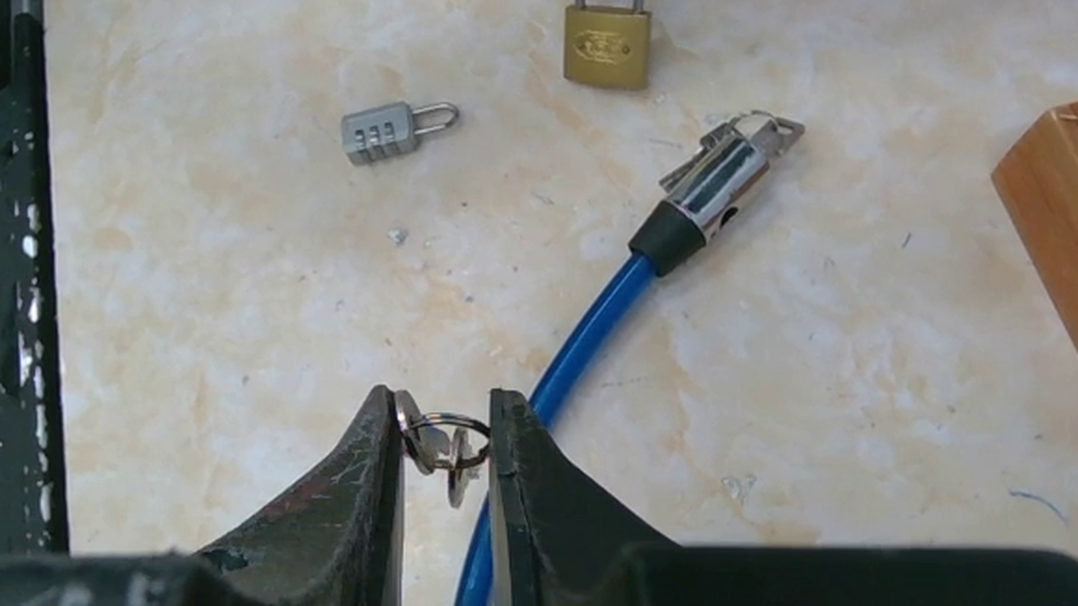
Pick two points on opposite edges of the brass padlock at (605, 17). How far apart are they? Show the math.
Physical size: about 3.5 cm
Edge pixels: (565, 17), (649, 17)
Apparent size = 649 - 565 = 84 px
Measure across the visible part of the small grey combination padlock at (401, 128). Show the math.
Physical size: about 5.4 cm
Edge pixels: (342, 143), (457, 114)
Apparent size = sqrt((457 - 342)^2 + (143 - 114)^2) = 119 px
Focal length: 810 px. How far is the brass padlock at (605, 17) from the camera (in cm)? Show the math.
Distance from the camera = focal length * physical size / apparent size = 810 * 3.5 / 84 = 33.8 cm
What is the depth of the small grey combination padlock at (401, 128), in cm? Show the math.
Distance from the camera = focal length * physical size / apparent size = 810 * 5.4 / 119 = 36.8 cm
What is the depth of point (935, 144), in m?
0.323
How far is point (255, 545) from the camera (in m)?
0.078
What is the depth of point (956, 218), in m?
0.312
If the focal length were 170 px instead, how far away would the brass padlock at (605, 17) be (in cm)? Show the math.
Distance from the camera = focal length * physical size / apparent size = 170 * 3.5 / 84 = 7.1 cm
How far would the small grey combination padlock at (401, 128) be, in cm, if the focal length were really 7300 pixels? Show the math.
Distance from the camera = focal length * physical size / apparent size = 7300 * 5.4 / 119 = 331.3 cm
